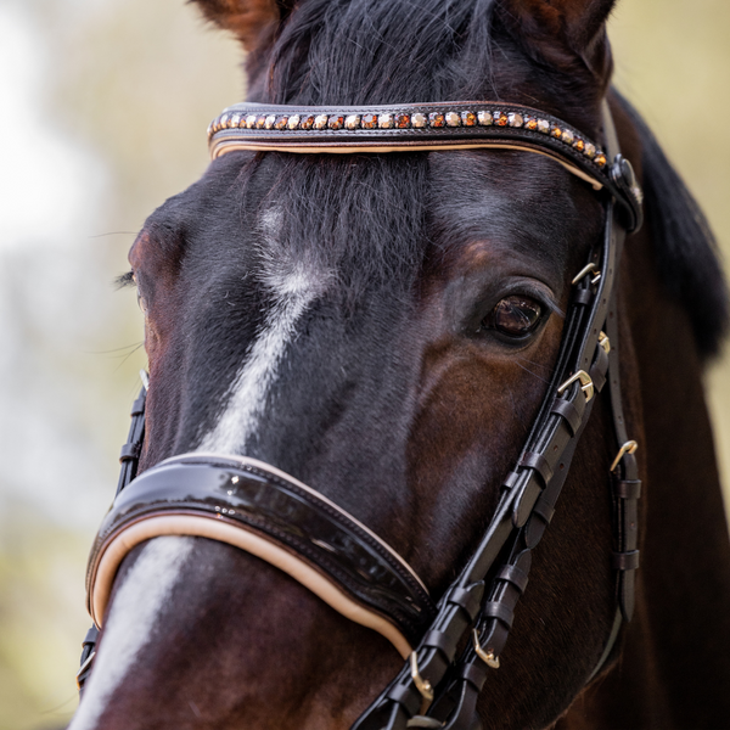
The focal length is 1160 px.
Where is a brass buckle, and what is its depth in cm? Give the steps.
Location: (421, 681)
Endpoints: (411, 652), (427, 706)
Size in pixels = sqrt((427 - 411)^2 + (706 - 652)^2) = 56 px
True size ≈ 2.9 cm
Depth = focal length * true size / size in pixels = 1160 * 2.9 / 56 = 60.1 cm
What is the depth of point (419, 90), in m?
0.718
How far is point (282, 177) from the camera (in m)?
0.707
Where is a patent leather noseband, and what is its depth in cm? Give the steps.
Location: (269, 537)
Endpoints: (121, 495), (425, 588)
Size in pixels = sqrt((425 - 121)^2 + (588 - 495)^2) = 318 px
True size ≈ 16.5 cm
Depth = focal length * true size / size in pixels = 1160 * 16.5 / 318 = 60.2 cm
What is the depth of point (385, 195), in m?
0.678
